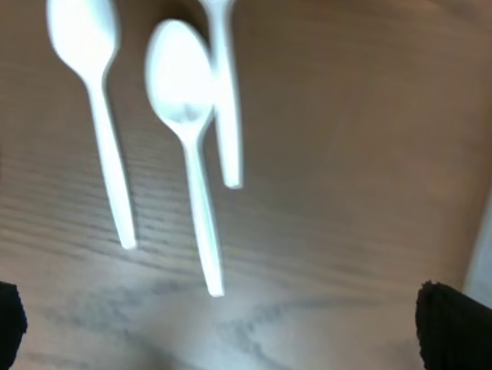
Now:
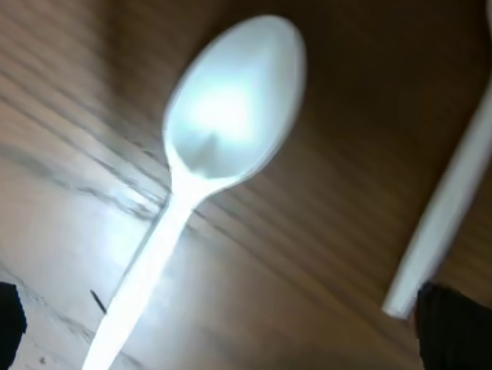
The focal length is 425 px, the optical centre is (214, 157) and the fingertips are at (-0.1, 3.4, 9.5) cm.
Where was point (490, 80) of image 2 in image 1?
[88, 94]
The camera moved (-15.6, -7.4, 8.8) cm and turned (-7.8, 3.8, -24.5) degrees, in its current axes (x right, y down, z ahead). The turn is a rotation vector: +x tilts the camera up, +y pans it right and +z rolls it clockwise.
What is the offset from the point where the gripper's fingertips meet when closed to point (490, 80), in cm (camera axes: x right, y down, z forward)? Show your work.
Match in image 1: (88, 94)
Lens distortion: small
With the camera's turn undone = (88, 94) rotated by (7.8, -3.8, 24.5) degrees = (105, -23)
Parallax in x = 105 - 490 = -385 px
Pixels from centre = 105 - 214 = -109 px
Depth = (focal length * move right - pixels from centre * move ahead) / parallax = (425 * (-15.6) - (-109) * 8.8) / (-385) = (-6630 - (-959.2)) / (-385) = -5670.8 / (-385) = 14.7 cm
Right of the camera ~ 9.7 cm
Down from the camera ~ -2.7 cm
From the fingertips = (right, down, depth) - fingertips = (9.7, -2.7, 14.7) - (-0.1, 3.4, 9.5) = (9.8, -6.1, 5.2) cm
Would the fingertips close on that exact spot? no
